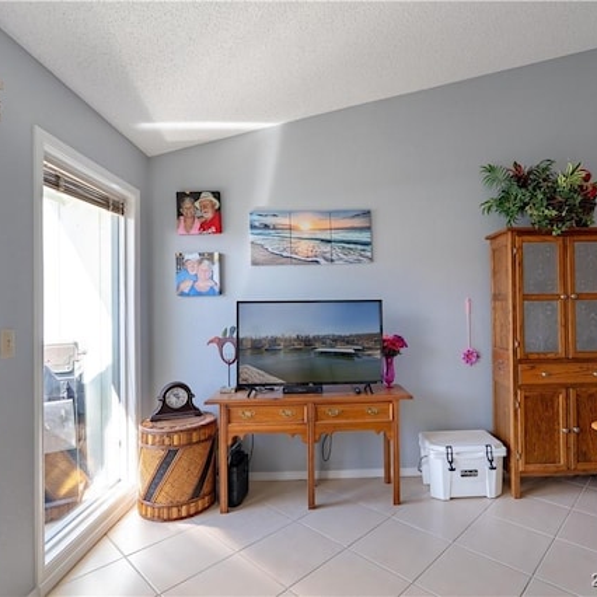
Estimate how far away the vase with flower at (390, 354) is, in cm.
265.6
